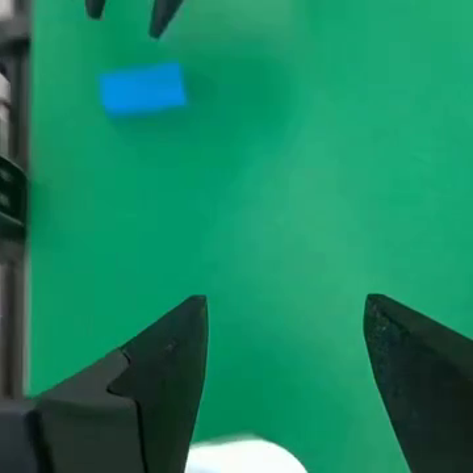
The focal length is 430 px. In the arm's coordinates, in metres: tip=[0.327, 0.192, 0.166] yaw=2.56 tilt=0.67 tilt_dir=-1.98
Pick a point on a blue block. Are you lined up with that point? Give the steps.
Blue block: at (143, 90)
Spot straight below the gripper: (296, 347)
Gap right in the image: about -0.103 m
Gap up in the image: about 0.179 m
Image right, in the arm's axes = (cos(yaw), sin(yaw)) = (cos(2.56), sin(2.56)) = (-0.836, 0.549)
Image up, in the arm's axes = (-sin(yaw), cos(yaw)) = (-0.549, -0.836)
Move = gap right * image right + gap up * image up = -0.103 * (-0.836, 0.549) + 0.179 * (-0.549, -0.836) = (-0.012, -0.206) m
Goal = tip + move = (0.327, 0.192) + (-0.012, -0.206) = (0.315, -0.014) m
Distance to move = sqrt((-0.012)^2 + (-0.206)^2) = 0.206 m
Lined up (within 0.02 m)? 0.206 >= 0.02, so no
